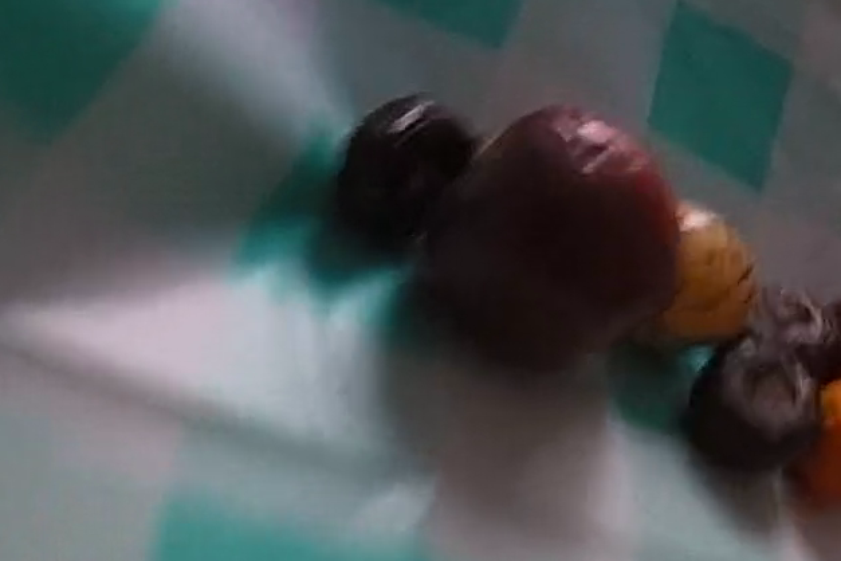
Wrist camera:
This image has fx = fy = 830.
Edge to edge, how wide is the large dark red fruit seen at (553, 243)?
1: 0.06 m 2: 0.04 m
1
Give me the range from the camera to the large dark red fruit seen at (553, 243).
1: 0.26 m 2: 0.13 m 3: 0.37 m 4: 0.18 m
4
